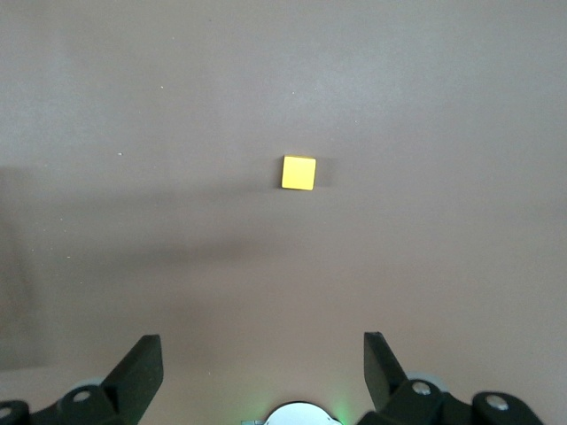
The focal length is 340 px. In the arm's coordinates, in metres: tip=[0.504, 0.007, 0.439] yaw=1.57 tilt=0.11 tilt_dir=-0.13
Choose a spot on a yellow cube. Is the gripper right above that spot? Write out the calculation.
Yellow cube: at (298, 176)
Going straight down, the gripper lands at: (280, 191)
Offset right in the picture ~ 0.030 m
Offset up in the picture ~ 0.031 m
Picture right, in the arm's axes = (cos(yaw), sin(yaw)) = (cos(1.57), sin(1.57)) = (0.001, 1.000)
Picture up, in the arm's axes = (-sin(yaw), cos(yaw)) = (-1.000, 0.001)
Move = offset right * picture right + offset up * picture up = 0.030 * (0.001, 1.000) + 0.031 * (-1.000, 0.001) = (-0.031, 0.030) m
Goal = tip + move = (0.504, 0.007) + (-0.031, 0.030) = (0.473, 0.037) m
Length of the move = sqrt((-0.031)**2 + 0.030**2) = 0.043 m
Lined up (within 0.02 m)? 0.043 >= 0.02, so no
